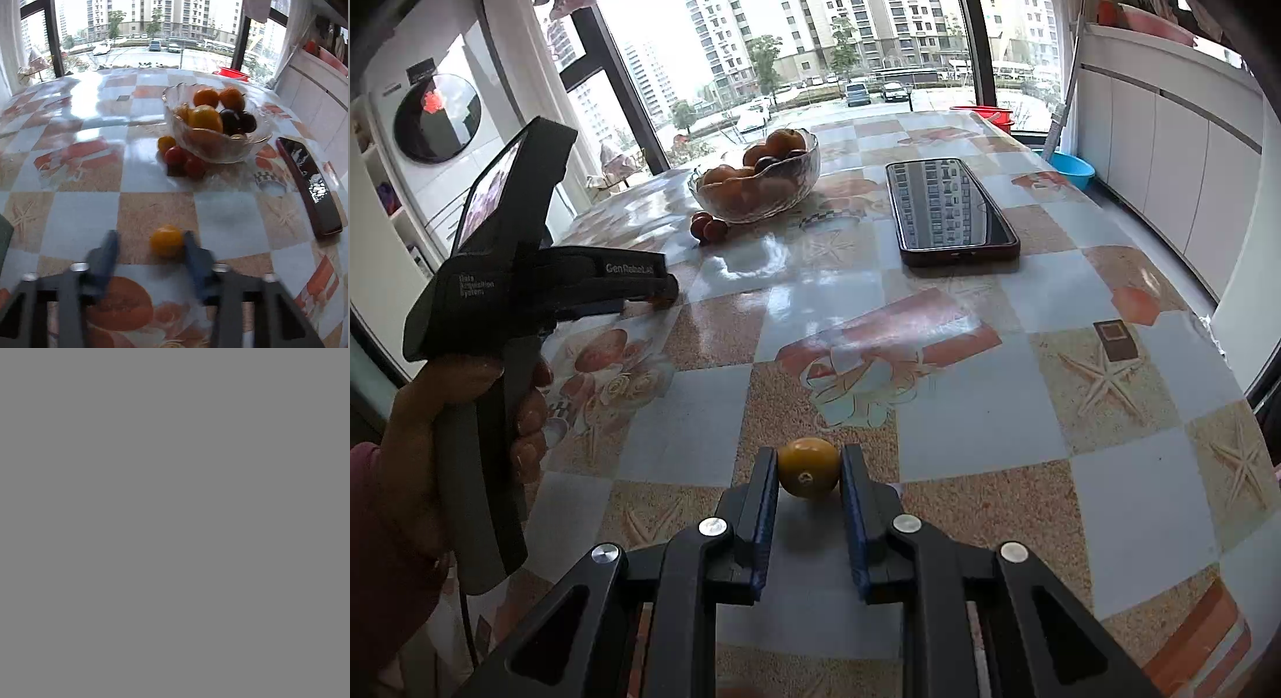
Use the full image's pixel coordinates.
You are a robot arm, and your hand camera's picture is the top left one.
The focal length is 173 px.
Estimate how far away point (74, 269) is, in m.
0.076
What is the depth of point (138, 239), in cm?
12.7
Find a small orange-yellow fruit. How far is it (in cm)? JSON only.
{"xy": [167, 244], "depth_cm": 10.9}
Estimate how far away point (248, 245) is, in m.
0.123
